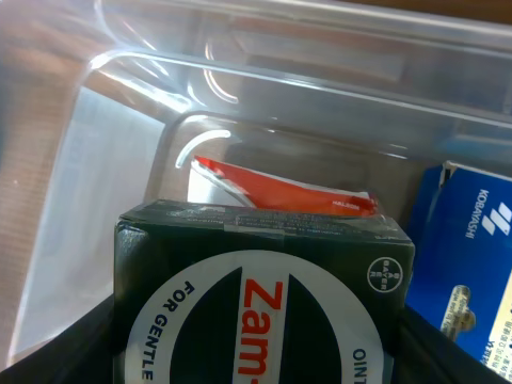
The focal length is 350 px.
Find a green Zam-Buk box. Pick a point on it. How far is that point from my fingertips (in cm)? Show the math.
Where the fingertips would meet: pixel (255, 317), depth ≈ 9.5 cm
Green Zam-Buk box: pixel (260, 292), depth ≈ 7.1 cm
Ahead = object depth - fingertip depth = 7.1 - 9.5 = -2.4 cm
Right of the fingertips ≈ 0.1 cm
Down from the fingertips ≈ -1.4 cm
Distance = √(ahead² + right² + down²) = √((-2.4)² + 0.1² + (-1.4)²) = 2.8 cm
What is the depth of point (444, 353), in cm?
6.2
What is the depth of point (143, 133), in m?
0.151
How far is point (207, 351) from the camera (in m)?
0.072
